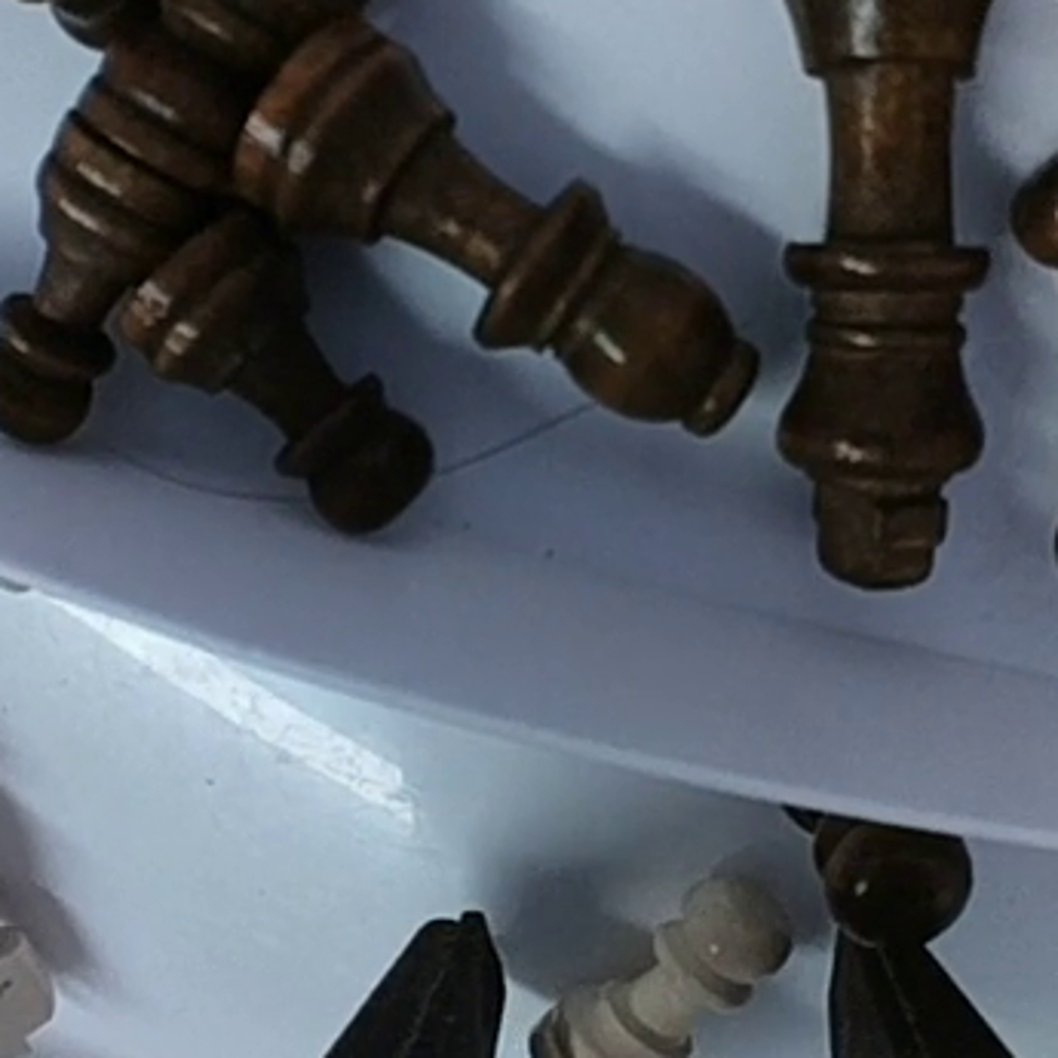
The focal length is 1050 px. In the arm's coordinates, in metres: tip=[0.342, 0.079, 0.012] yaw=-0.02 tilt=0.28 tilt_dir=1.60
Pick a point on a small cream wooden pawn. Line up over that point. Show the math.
Small cream wooden pawn: at (651, 1016)
Where the gripper would land: (659, 960)
Gap right in the picture ~ -0.001 m
Gap up in the picture ~ -0.005 m
Picture right, in the arm's axes = (cos(yaw), sin(yaw)) = (cos(-0.02), sin(-0.02)) = (1.000, -0.020)
Picture up, in the arm's axes = (-sin(yaw), cos(yaw)) = (0.020, 1.000)
Move = gap right * picture right + gap up * picture up = -0.001 * (1.000, -0.020) + (-0.005) * (0.020, 1.000) = (-0.001, -0.005) m
Target = tip + move = (0.342, 0.079) + (-0.001, -0.005) = (0.341, 0.074) m
Length of the move = sqrt((-0.001)**2 + (-0.005)**2) = 0.005 m
Lined up before moving (within 0.02 m)? 0.005 < 0.02, so yes
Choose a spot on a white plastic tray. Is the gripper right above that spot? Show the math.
White plastic tray: at (213, 768)
Where the gripper would land: (659, 960)
Gap right in the picture ~ -0.043 m
Gap up in the picture ~ 0.019 m
Picture right, in the arm's axes = (cos(yaw), sin(yaw)) = (cos(-0.02), sin(-0.02)) = (1.000, -0.020)
Picture up, in the arm's axes = (-sin(yaw), cos(yaw)) = (0.020, 1.000)
Move = gap right * picture right + gap up * picture up = -0.043 * (1.000, -0.020) + 0.019 * (0.020, 1.000) = (-0.043, 0.020) m
Target = tip + move = (0.342, 0.079) + (-0.043, 0.020) = (0.299, 0.099) m
Length of the move = sqrt((-0.043)**2 + 0.020**2) = 0.047 m
Lined up (within 0.02 m)? 0.047 >= 0.02, so no
